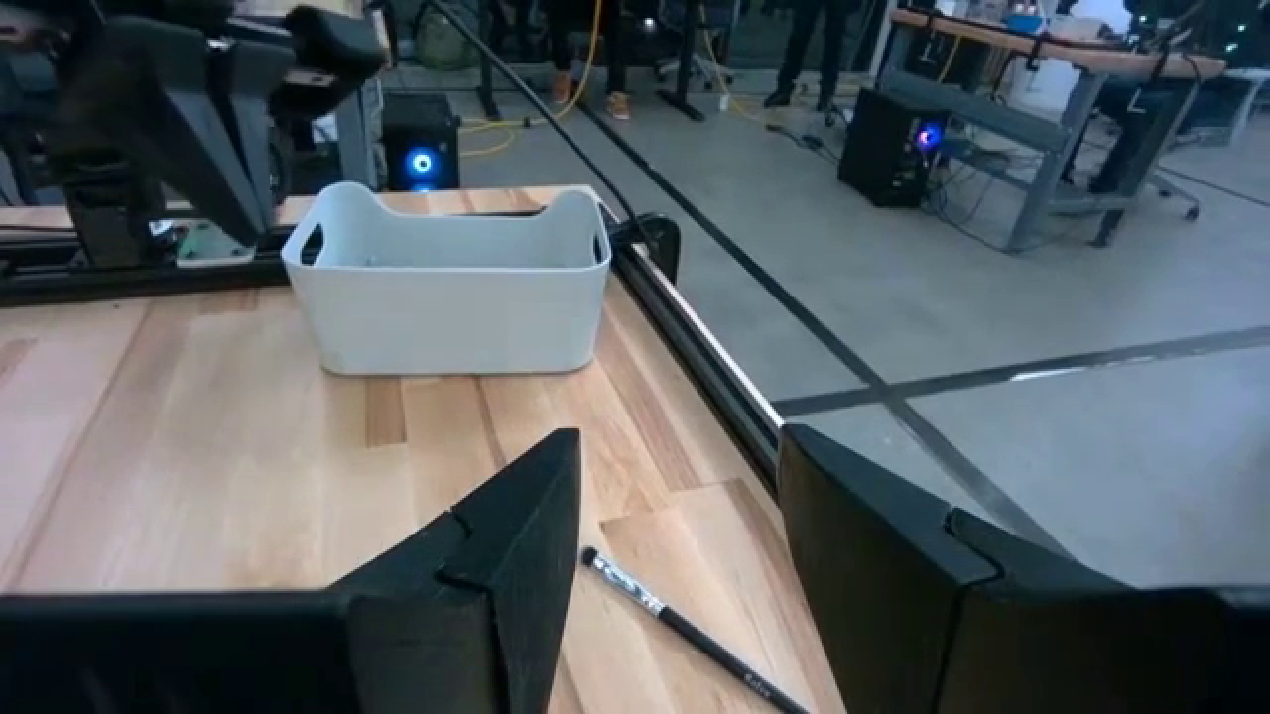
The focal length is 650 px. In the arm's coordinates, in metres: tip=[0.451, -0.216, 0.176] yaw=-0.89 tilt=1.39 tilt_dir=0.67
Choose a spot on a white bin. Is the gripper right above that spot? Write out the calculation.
White bin: at (439, 294)
Going straight down, the gripper lands: below the image
Gap right in the image ≈ -0.121 m
Gap up in the image ≈ 0.262 m
Image right, in the arm's axes = (cos(yaw), sin(yaw)) = (cos(-0.89), sin(-0.89)) = (0.629, -0.777)
Image up, in the arm's axes = (-sin(yaw), cos(yaw)) = (0.777, 0.629)
Move = gap right × image right + gap up × image up = -0.121 × (0.629, -0.777) + 0.262 × (0.777, 0.629) = (0.127, 0.259) m
Goal = tip + move = (0.451, -0.216) + (0.127, 0.259) = (0.578, 0.043) m
Length of the move = √(0.127² + 0.259²) = 0.288 m
Lined up (within 0.02 m)? 0.288 ≥ 0.02, so no
